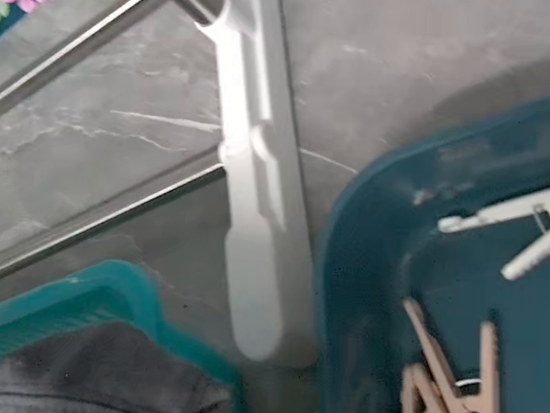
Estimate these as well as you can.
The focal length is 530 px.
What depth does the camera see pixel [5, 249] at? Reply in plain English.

Maybe 0.509m.

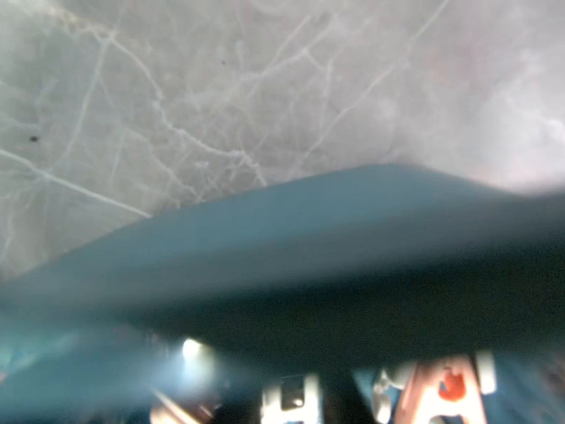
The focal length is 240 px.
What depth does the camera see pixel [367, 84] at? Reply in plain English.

Maybe 0.063m.

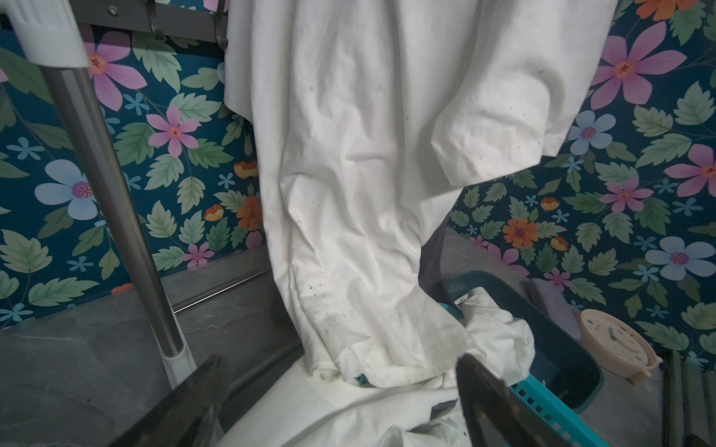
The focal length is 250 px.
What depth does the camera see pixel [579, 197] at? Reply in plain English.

Maybe 0.612m.

